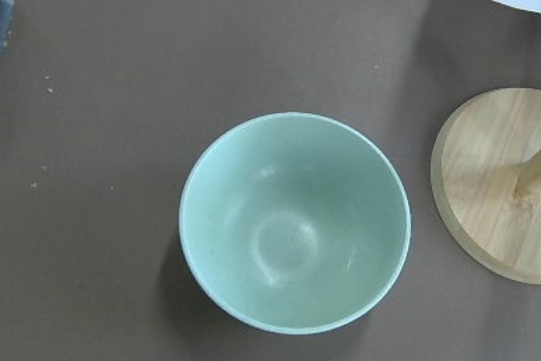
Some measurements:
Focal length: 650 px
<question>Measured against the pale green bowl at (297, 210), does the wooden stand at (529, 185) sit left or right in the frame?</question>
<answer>right</answer>
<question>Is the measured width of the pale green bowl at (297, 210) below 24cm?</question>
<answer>Yes.</answer>
